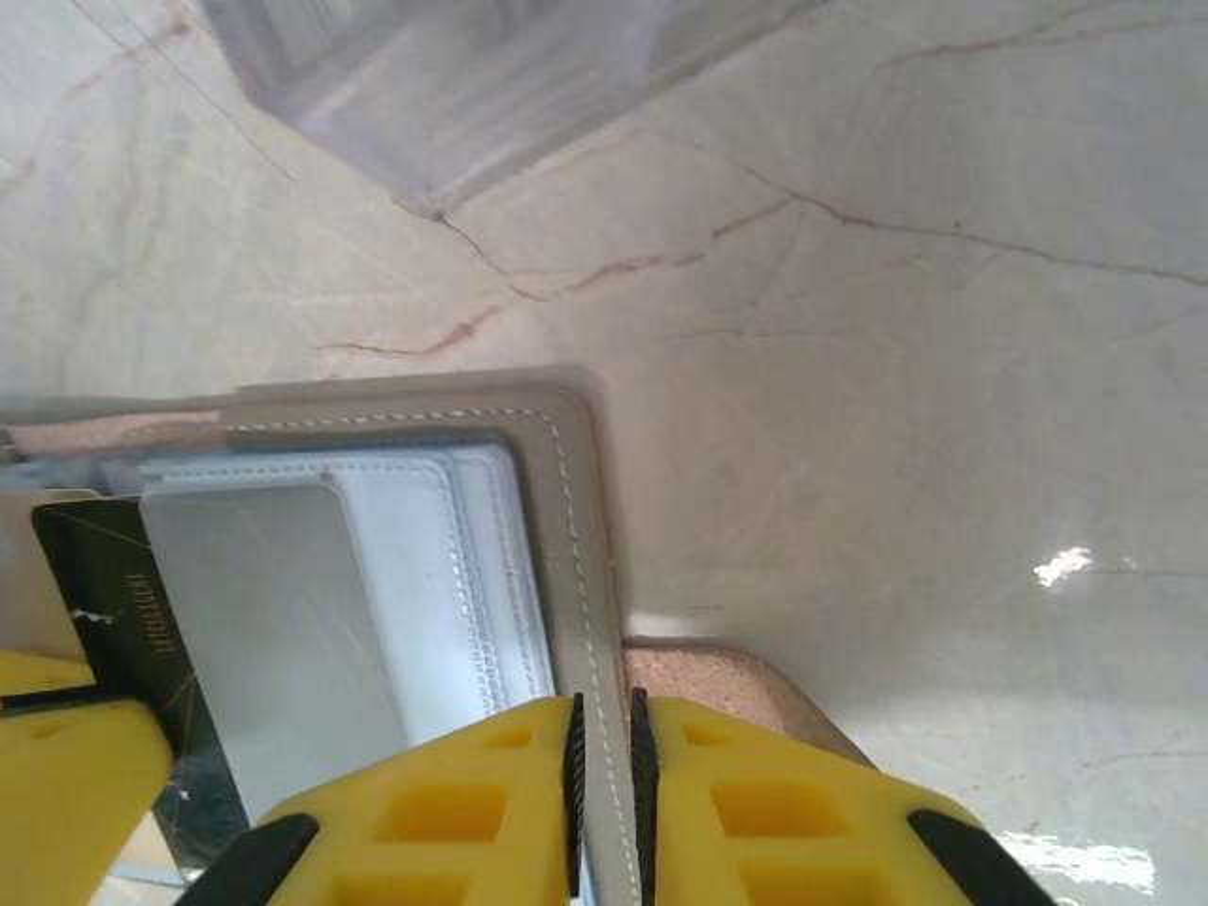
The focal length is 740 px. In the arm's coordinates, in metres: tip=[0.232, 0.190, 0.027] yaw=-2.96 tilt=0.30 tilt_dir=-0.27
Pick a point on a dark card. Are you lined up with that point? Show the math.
Dark card: at (95, 538)
Where the gripper would land: (641, 650)
Error right in the picture ≈ -0.087 m
Error up in the picture ≈ 0.014 m
Picture right, in the arm's axes = (cos(yaw), sin(yaw)) = (cos(-2.96), sin(-2.96)) = (-0.984, -0.181)
Picture up, in the arm's axes = (-sin(yaw), cos(yaw)) = (0.181, -0.984)
Move = error right * picture right + error up * picture up = -0.087 * (-0.984, -0.181) + 0.014 * (0.181, -0.984) = (0.088, 0.002) m
Goal = tip + move = (0.232, 0.190) + (0.088, 0.002) = (0.320, 0.192) m
Length of the move = sqrt(0.088^2 + 0.002^2) = 0.088 m
Lined up (within 0.02 m)? 0.088 >= 0.02, so no
